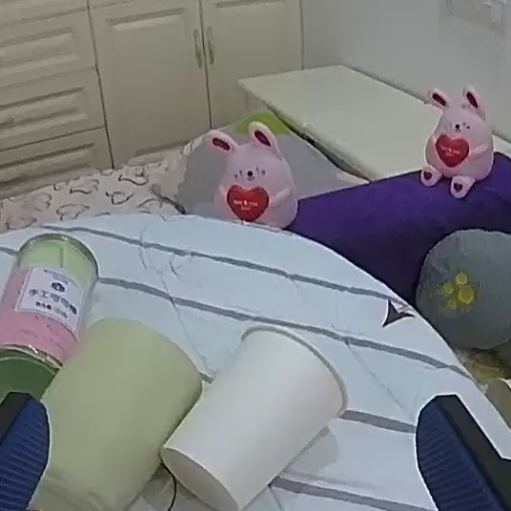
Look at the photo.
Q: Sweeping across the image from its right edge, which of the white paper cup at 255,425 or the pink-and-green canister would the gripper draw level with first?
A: The white paper cup
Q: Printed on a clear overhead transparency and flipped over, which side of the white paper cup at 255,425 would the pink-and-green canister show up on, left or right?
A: Right
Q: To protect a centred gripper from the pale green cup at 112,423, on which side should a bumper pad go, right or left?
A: Left
